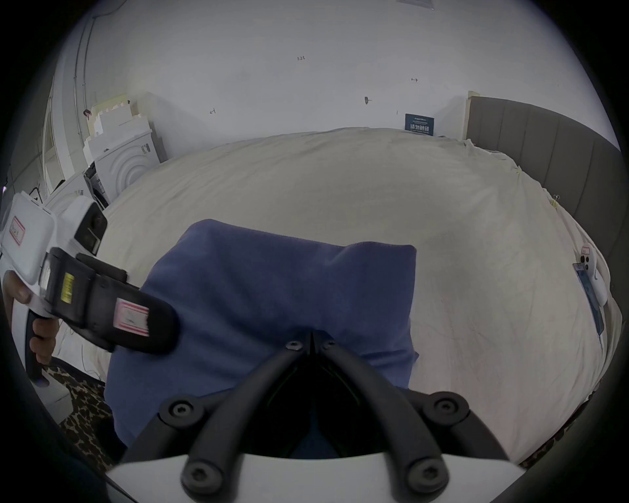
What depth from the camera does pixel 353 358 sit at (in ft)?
0.23

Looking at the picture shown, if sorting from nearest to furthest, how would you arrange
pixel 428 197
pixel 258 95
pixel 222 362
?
pixel 222 362 < pixel 428 197 < pixel 258 95

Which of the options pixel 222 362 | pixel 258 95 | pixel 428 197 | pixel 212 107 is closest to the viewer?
pixel 222 362

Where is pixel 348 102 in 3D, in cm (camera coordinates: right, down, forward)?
(18.2, -82.4, 79.8)

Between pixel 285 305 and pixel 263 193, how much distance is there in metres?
0.24

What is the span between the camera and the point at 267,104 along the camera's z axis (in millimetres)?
861

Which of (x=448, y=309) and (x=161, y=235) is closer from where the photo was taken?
(x=448, y=309)

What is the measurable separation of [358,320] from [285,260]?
2.35 inches

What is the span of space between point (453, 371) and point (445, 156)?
557 millimetres

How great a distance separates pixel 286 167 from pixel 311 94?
811mm

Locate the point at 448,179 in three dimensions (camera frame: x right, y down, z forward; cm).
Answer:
(26.6, -14.3, 28.9)

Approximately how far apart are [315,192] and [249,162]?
0.30 m

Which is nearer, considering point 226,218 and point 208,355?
point 208,355

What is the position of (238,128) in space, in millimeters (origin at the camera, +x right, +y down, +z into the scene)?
(-505, -809, 981)

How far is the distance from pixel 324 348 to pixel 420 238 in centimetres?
17.0

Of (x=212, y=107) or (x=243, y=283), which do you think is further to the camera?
(x=212, y=107)

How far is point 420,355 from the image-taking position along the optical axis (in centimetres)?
10.7

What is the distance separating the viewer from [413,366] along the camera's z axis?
0.10 metres

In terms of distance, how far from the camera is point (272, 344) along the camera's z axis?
0.362 feet

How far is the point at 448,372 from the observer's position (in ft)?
0.30

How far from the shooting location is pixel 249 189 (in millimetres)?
318

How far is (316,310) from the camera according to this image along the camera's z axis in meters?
0.11

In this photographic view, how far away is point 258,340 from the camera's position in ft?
0.36
